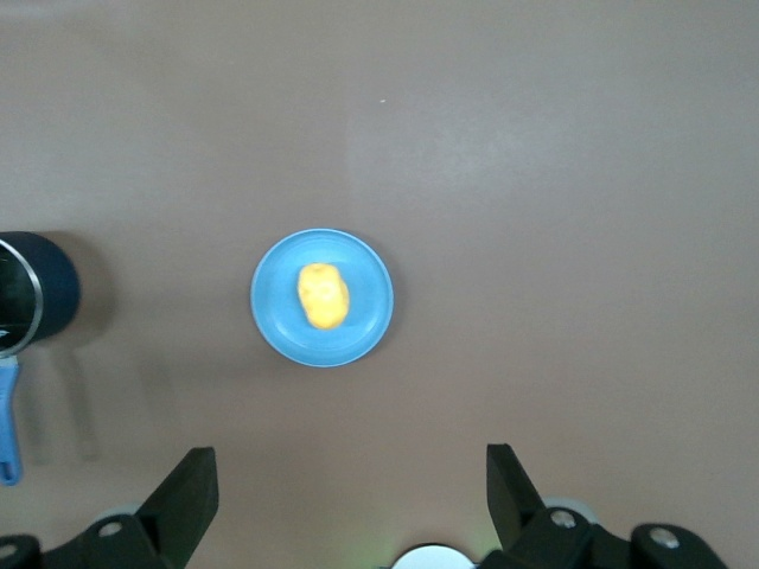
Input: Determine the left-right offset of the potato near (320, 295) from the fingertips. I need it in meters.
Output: 0.064 meters to the left
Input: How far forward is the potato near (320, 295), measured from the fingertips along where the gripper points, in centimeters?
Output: Approx. 43.2 centimeters
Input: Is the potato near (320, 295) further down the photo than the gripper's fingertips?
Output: No
